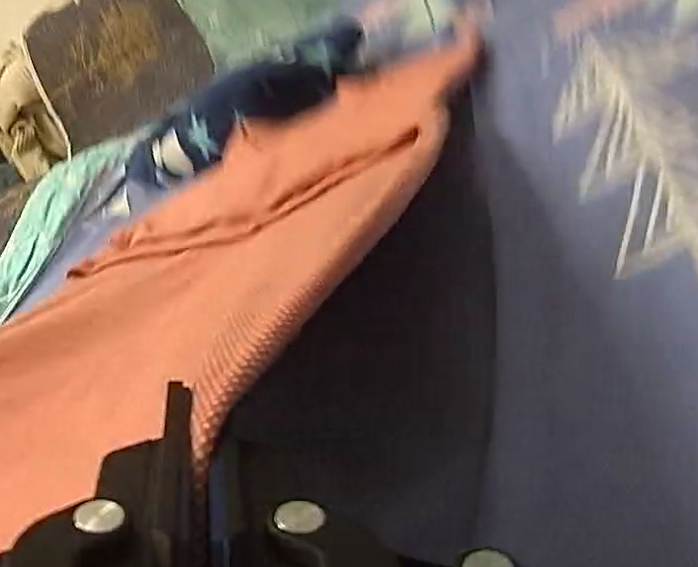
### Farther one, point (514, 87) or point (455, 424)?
point (514, 87)

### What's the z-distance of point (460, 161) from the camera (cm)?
38.4 cm

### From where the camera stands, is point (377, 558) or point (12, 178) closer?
point (377, 558)

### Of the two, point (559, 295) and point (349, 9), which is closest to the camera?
point (559, 295)

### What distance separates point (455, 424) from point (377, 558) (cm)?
17.6 cm

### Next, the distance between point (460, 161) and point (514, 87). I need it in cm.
7.6 cm

